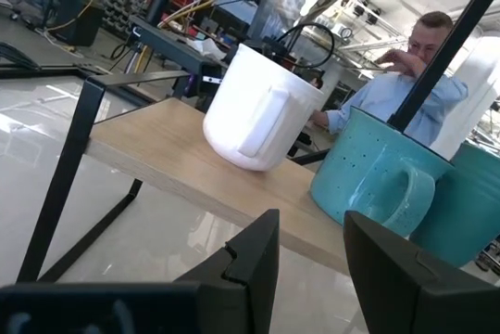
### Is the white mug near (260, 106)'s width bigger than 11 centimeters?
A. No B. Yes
A

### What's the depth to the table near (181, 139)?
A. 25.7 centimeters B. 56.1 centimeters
A

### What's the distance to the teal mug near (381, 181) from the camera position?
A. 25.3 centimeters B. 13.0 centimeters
A

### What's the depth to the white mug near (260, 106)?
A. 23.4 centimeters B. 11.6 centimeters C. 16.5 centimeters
A

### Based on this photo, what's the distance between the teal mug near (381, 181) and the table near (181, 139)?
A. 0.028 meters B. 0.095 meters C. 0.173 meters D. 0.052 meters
C

